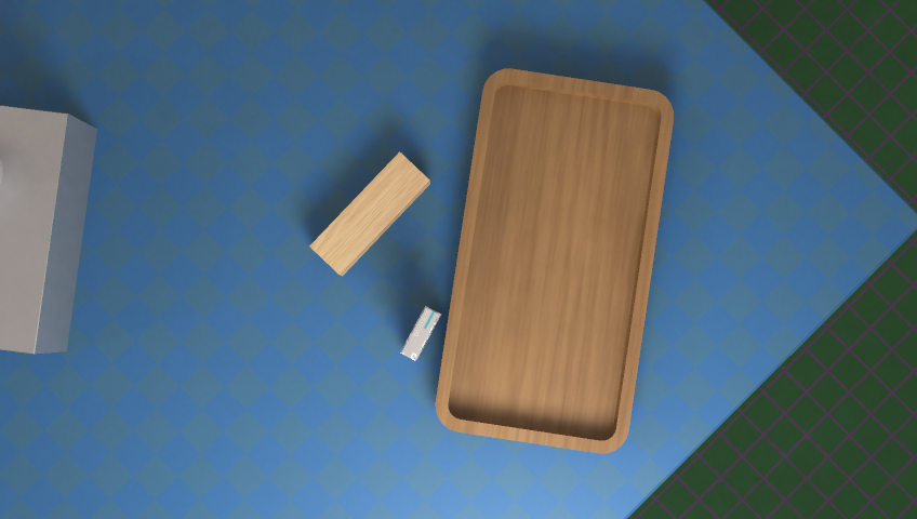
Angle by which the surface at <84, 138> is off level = 90 degrees
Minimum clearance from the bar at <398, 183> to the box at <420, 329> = 2.1 inches
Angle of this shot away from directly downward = 3 degrees
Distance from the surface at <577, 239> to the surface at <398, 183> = 4.8 inches
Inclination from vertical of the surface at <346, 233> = 90 degrees
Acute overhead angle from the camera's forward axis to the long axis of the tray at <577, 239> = 6 degrees
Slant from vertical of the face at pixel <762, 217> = 90 degrees
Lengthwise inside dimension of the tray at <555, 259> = 8.5 inches
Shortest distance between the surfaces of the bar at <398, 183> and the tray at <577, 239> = 1.0 inches
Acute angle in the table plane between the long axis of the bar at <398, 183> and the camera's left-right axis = 47 degrees
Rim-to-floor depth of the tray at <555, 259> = 0.6 inches
